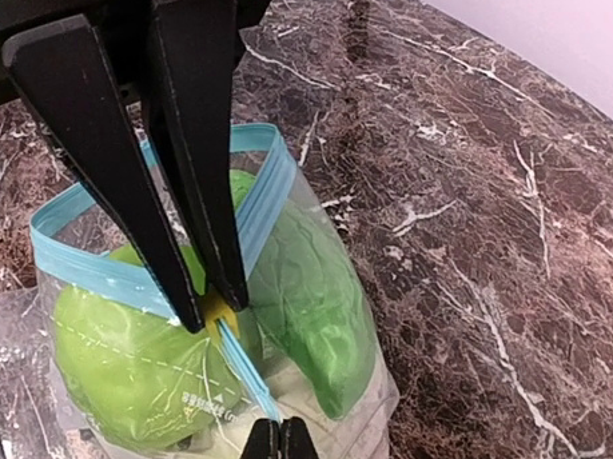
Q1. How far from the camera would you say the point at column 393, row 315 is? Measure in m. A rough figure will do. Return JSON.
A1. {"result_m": 0.32}

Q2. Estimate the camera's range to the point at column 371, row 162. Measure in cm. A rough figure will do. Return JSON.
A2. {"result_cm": 42}

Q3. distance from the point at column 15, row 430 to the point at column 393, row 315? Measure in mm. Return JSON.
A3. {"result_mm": 284}

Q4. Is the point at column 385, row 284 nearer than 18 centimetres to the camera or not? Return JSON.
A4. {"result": false}

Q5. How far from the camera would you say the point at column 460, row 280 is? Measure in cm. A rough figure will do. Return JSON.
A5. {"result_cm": 34}

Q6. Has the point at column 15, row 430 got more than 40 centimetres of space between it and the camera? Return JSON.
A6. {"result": false}

